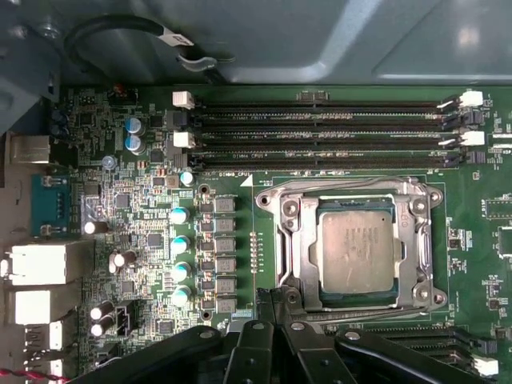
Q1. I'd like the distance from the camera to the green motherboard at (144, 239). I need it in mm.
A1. 170 mm

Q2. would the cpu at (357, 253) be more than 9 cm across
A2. no

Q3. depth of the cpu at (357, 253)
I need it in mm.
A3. 166 mm

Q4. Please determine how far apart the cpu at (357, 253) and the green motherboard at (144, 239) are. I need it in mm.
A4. 113 mm

